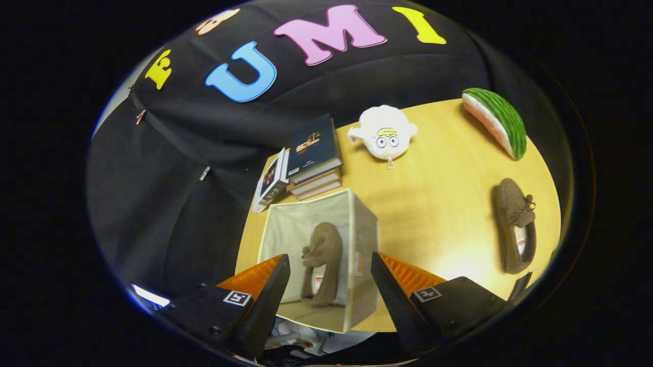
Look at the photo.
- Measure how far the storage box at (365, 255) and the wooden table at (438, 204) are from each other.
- About 22.7 cm.
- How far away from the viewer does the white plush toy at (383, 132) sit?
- About 40.9 cm.
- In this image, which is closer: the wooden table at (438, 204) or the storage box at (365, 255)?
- The storage box.
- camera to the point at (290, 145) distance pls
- About 58.6 cm.
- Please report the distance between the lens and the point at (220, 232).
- About 90.2 cm.
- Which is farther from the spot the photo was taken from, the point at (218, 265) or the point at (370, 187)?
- The point at (218, 265).
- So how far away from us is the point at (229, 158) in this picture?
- About 93.3 cm.
